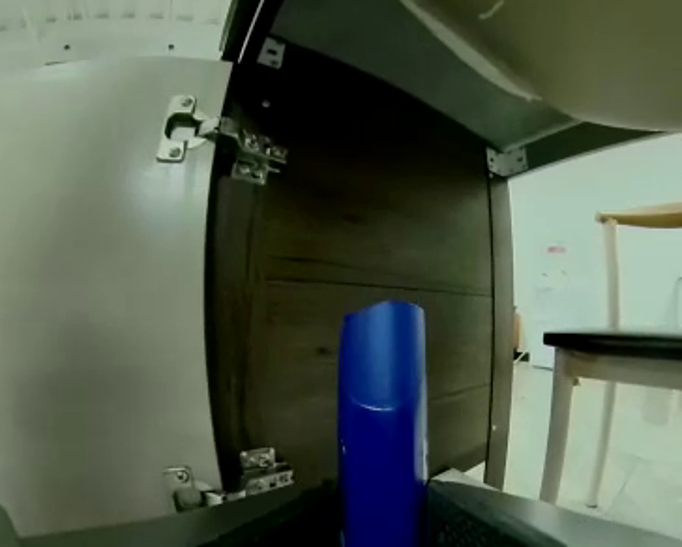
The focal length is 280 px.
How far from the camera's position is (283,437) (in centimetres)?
22.0

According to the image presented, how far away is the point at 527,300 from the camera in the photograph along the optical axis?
2.532 meters

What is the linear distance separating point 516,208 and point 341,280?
3250mm

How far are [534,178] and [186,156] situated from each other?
132.70 inches

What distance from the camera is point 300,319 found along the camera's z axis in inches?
9.83

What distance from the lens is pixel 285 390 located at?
0.231m

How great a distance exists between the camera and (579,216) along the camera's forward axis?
2.130m

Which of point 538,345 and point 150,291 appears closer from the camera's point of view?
point 150,291

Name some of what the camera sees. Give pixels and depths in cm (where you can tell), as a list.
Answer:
- open cabinet (353, 229): 29.2 cm
- upright blue bottle (383, 489)

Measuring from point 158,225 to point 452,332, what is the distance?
0.329 metres

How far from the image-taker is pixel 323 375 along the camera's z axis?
24.9 centimetres

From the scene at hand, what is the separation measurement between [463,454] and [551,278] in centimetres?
241.6

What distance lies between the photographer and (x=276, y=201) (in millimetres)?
258

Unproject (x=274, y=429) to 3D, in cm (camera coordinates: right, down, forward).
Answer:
(-6.2, 13.2, 21.8)

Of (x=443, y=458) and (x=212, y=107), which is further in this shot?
(x=443, y=458)

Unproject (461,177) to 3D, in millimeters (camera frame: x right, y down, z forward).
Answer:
(172, -150, 398)

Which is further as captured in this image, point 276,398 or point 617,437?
point 617,437

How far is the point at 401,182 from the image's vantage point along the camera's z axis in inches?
13.22
